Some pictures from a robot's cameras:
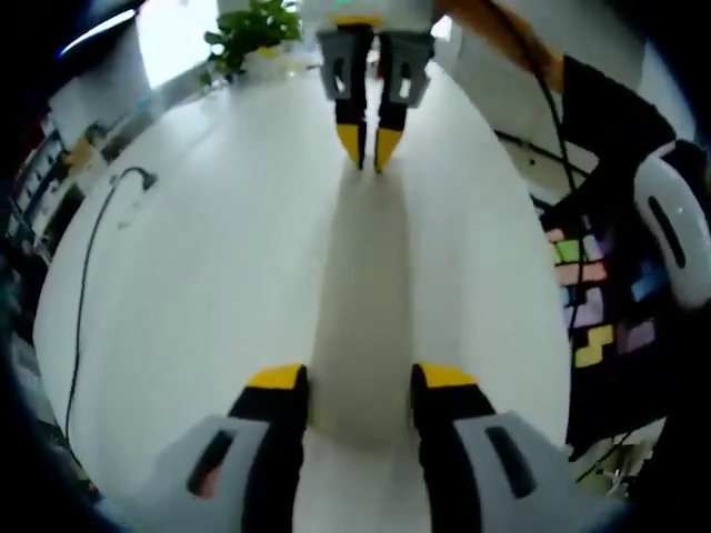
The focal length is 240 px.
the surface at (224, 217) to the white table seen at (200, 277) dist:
0.073 m.
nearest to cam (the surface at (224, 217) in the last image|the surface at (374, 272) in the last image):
The surface at (374, 272) in the last image.
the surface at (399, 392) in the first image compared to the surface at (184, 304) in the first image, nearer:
The surface at (399, 392) in the first image.
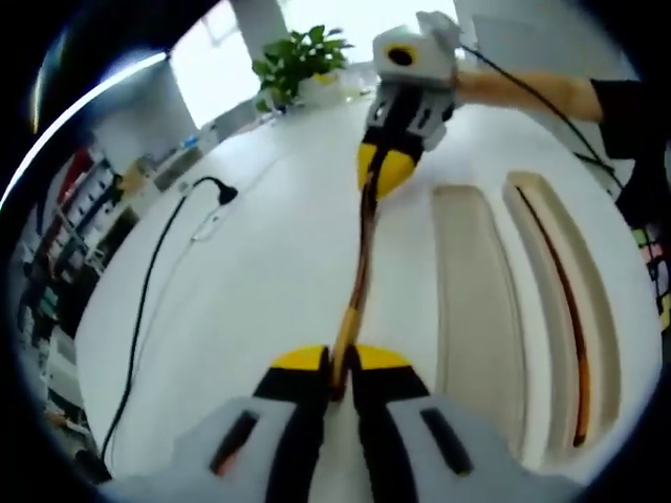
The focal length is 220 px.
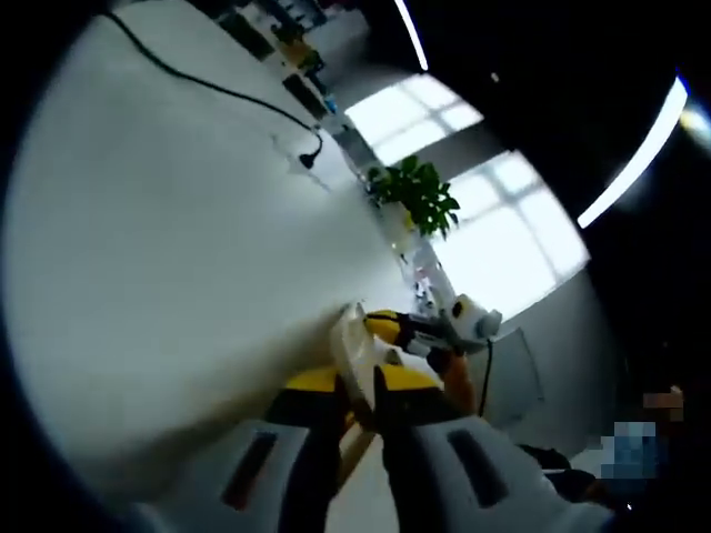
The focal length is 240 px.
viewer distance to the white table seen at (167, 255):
0.102 m.
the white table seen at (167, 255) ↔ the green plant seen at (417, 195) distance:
0.983 m.
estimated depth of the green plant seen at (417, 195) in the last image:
0.967 m.
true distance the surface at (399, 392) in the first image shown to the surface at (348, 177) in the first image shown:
0.201 m.
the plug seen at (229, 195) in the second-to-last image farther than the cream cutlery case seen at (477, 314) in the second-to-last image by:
0.191 m.
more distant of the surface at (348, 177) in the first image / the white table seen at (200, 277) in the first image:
The surface at (348, 177) in the first image.
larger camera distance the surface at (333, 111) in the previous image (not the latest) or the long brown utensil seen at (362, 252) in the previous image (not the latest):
The surface at (333, 111) in the previous image (not the latest).
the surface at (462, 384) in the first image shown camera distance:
0.084 m.
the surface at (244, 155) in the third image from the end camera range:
0.276 m.
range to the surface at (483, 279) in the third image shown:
2.267 m.
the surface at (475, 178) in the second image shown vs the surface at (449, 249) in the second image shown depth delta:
0.049 m.
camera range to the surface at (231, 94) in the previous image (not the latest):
2.189 m.
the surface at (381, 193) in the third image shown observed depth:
1.009 m.
